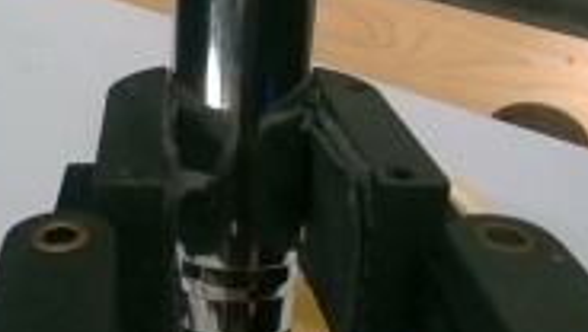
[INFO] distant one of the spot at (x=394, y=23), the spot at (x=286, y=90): spot at (x=394, y=23)
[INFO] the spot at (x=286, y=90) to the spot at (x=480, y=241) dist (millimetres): 28
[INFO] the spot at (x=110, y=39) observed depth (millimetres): 407
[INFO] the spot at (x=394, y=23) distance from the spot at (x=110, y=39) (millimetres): 174
